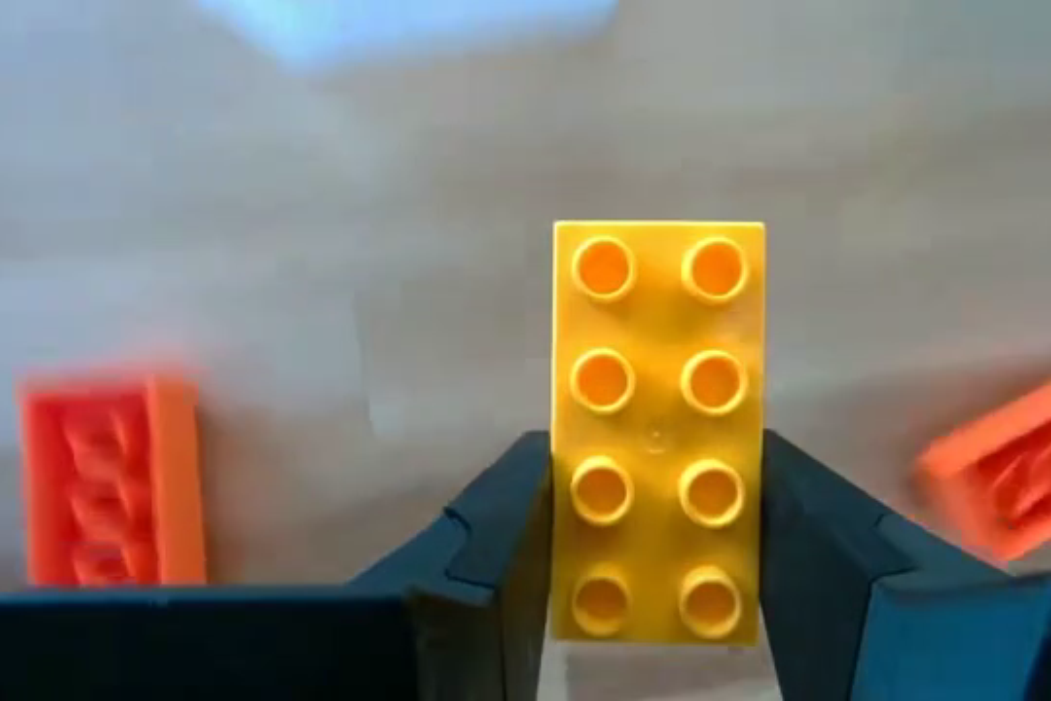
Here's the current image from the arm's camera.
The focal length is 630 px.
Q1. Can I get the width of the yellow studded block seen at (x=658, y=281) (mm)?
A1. 30 millimetres

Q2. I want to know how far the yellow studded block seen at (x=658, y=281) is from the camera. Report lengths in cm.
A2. 9.0 centimetres

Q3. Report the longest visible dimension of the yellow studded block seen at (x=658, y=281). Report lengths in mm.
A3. 59 millimetres

